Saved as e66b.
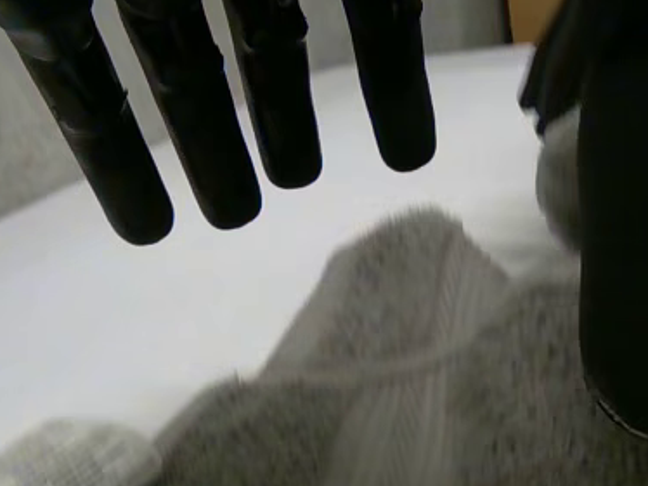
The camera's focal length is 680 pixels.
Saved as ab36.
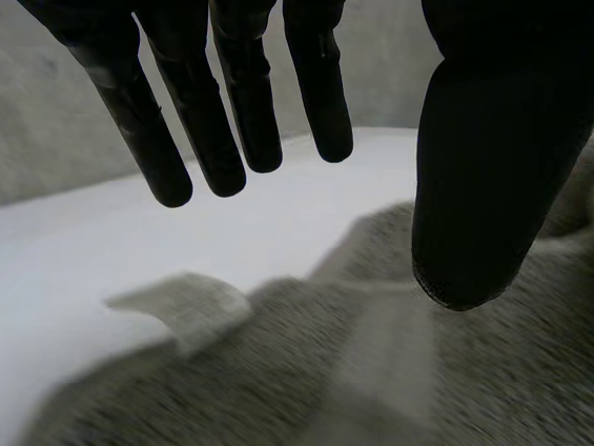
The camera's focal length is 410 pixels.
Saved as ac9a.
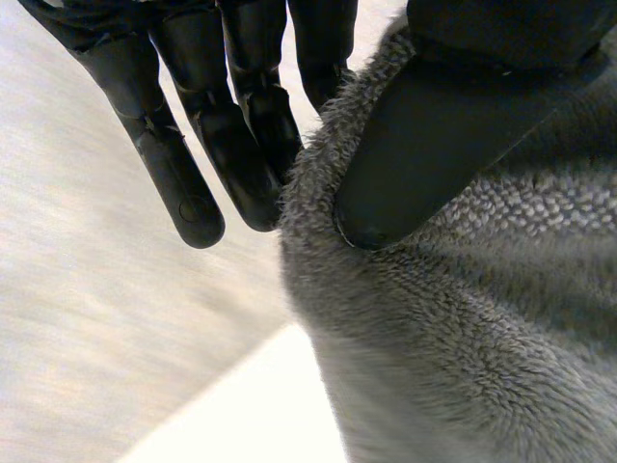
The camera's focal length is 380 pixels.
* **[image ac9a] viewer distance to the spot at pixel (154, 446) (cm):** 46.3
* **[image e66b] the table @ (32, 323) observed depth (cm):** 37.7
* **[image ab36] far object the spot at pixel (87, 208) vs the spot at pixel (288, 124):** spot at pixel (288, 124)
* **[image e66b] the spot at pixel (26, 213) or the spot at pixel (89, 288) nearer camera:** spot at pixel (89, 288)
